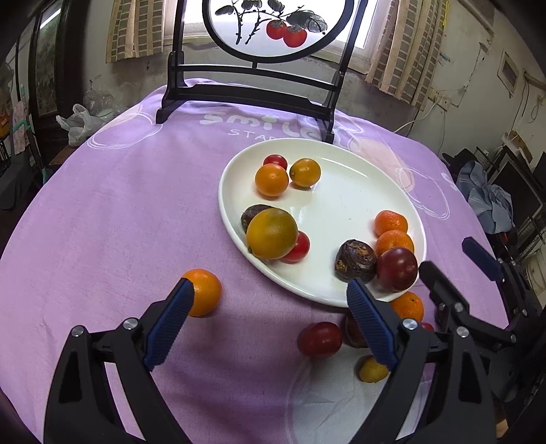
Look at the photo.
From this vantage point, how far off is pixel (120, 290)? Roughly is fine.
15 centimeters.
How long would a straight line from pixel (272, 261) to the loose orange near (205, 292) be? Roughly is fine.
7 centimeters.
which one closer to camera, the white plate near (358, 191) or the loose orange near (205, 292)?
The loose orange.
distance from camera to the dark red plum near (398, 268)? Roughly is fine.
14 centimeters.
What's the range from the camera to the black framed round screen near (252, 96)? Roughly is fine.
38 centimeters.
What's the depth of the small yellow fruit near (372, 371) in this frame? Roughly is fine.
12 centimeters.
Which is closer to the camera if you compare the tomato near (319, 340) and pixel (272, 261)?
The tomato near (319, 340).
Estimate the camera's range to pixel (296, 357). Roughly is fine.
14 centimeters.
